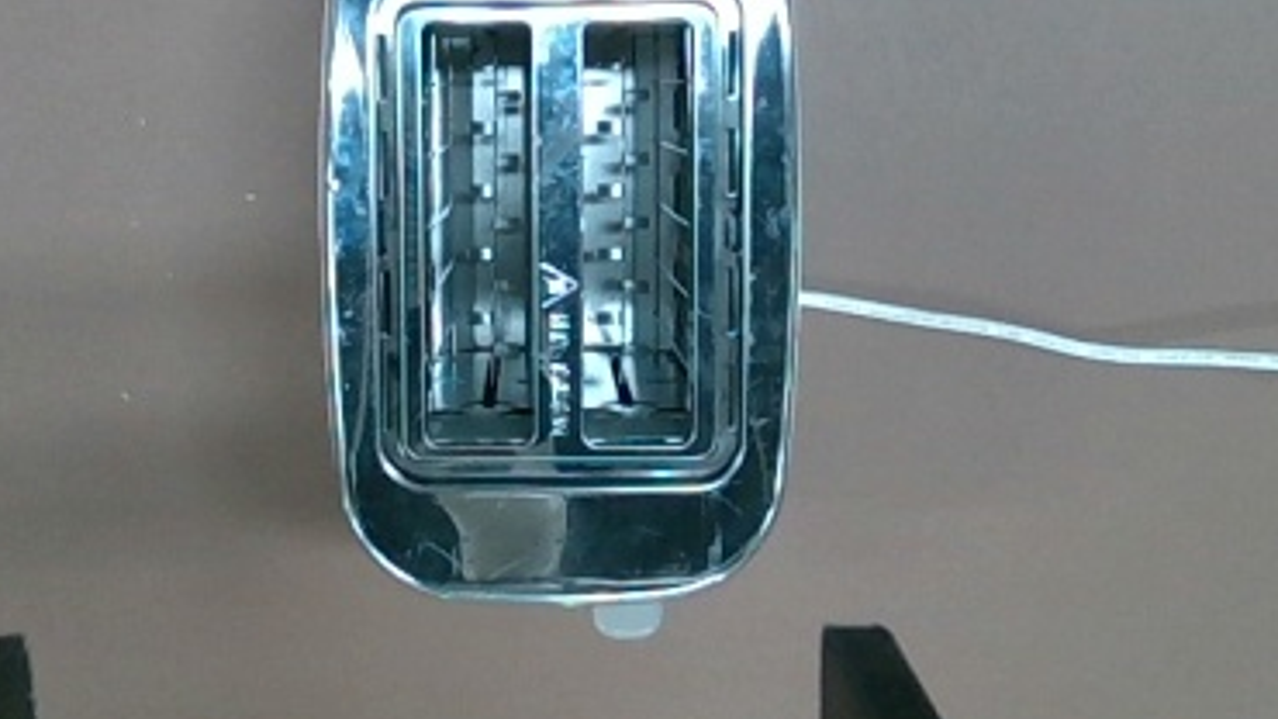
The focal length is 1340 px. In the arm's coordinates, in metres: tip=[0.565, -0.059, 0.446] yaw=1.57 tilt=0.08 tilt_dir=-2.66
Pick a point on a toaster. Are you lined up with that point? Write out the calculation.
Toaster: pixel (557, 250)
Going straight down, the gripper lands at: (508, 297)
Gap right in the picture ≈ 0.018 m
Gap up in the picture ≈ 0.019 m
Picture right, in the arm's axes = (cos(yaw), sin(yaw)) = (cos(1.57), sin(1.57)) = (0.001, 1.000)
Picture up, in the arm's axes = (-sin(yaw), cos(yaw)) = (-1.000, 0.001)
Move = gap right * picture right + gap up * picture up = 0.018 * (0.001, 1.000) + 0.019 * (-1.000, 0.001) = (-0.019, 0.018) m
Goal = tip + move = (0.565, -0.059) + (-0.019, 0.018) = (0.546, -0.041) m
Length of the move = sqrt((-0.019)^2 + 0.018^2) = 0.026 m
Lined up (within 0.02 m)? 0.026 >= 0.02, so no
